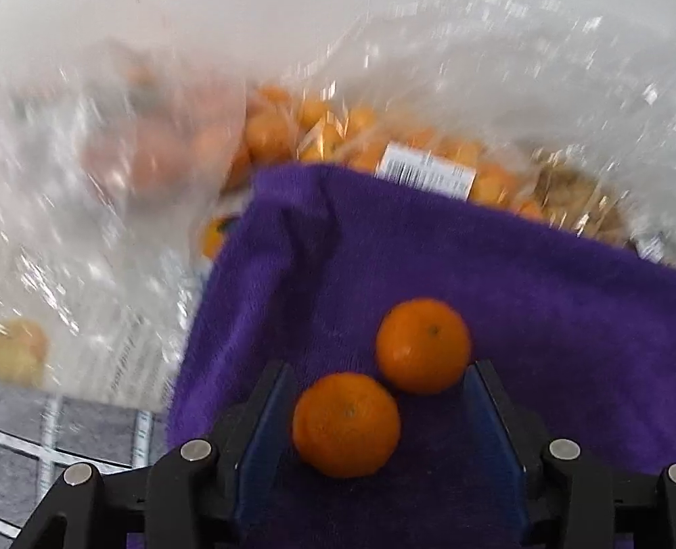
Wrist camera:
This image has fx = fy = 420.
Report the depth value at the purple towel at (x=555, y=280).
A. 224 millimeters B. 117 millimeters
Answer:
A. 224 millimeters
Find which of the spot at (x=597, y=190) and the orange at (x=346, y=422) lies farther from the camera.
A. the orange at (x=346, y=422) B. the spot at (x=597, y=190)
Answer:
B. the spot at (x=597, y=190)
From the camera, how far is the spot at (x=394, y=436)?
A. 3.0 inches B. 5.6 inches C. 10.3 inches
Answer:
B. 5.6 inches
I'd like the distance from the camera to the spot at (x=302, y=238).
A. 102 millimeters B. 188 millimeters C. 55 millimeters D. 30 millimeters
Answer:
B. 188 millimeters
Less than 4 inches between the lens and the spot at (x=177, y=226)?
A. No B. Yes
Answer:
A. No
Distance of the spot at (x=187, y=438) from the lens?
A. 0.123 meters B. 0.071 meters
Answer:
A. 0.123 meters
